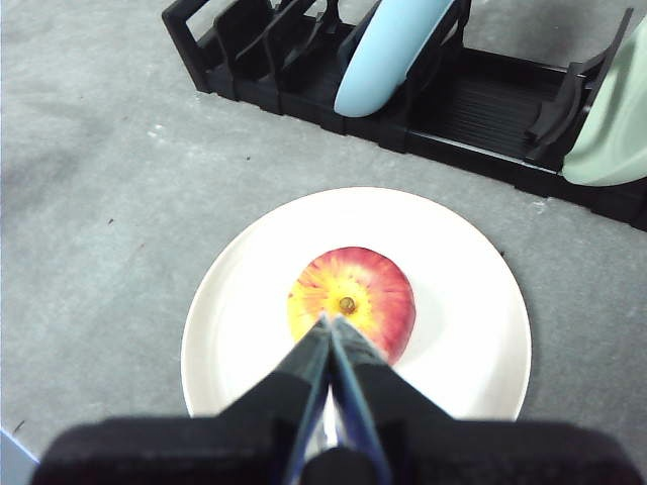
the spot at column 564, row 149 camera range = 0.309m.
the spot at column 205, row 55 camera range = 0.414m.
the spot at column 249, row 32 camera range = 0.431m.
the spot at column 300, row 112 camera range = 0.392m.
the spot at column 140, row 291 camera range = 0.329m.
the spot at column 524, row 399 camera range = 0.253m.
